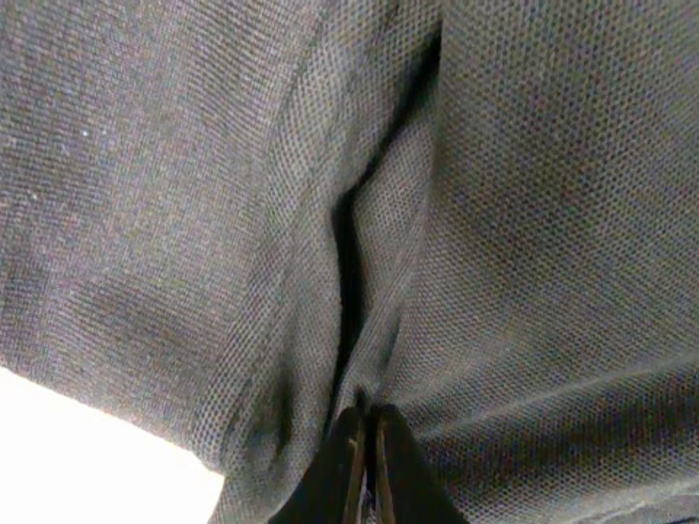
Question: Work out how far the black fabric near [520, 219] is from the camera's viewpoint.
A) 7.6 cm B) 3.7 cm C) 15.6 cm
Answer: A)

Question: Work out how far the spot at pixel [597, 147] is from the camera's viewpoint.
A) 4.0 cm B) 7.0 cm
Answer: B)

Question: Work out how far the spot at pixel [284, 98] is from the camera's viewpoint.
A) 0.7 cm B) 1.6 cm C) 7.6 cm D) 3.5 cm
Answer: C)

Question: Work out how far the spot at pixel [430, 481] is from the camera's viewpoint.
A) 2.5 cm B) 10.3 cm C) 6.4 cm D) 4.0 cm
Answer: C)

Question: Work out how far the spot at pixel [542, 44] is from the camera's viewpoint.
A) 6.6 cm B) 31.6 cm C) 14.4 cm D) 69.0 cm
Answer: A)

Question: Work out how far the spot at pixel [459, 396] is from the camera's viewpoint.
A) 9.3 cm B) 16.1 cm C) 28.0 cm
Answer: A)

